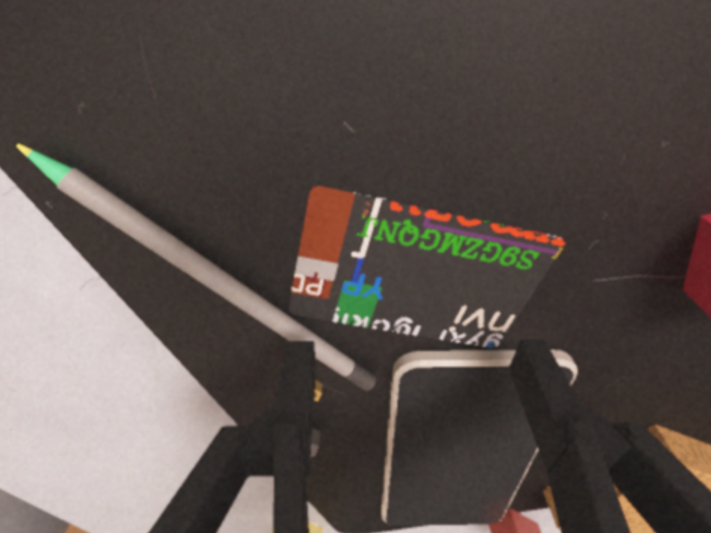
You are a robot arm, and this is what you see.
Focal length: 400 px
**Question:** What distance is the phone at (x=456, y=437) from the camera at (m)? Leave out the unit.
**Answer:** 0.190

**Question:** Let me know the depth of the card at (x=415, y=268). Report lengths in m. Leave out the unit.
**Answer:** 0.140

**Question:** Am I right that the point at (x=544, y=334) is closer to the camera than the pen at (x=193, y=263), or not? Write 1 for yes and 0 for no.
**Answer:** 0

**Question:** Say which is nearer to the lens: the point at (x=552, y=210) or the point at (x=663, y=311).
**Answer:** point at (x=552, y=210)

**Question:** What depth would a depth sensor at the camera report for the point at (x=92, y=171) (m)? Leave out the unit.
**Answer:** 0.120

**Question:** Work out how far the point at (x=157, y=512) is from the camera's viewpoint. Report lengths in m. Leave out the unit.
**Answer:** 0.258

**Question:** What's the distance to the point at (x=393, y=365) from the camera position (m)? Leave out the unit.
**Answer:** 0.171

